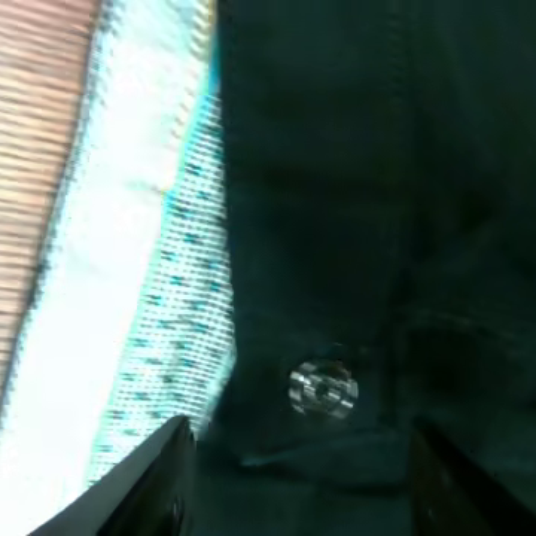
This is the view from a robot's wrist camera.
Q1. Given the black fabric near [503, 155], is the metal button left or right of it in the image?
A1. Left.

Q2. Which vertical direction in the image should the gripper move in to line up with the black fabric near [503, 155]?
A2. Up.

Q3. Image-space vertical direction needed to move the metal button onto the black fabric near [503, 155]: up or down?
A3. Up.

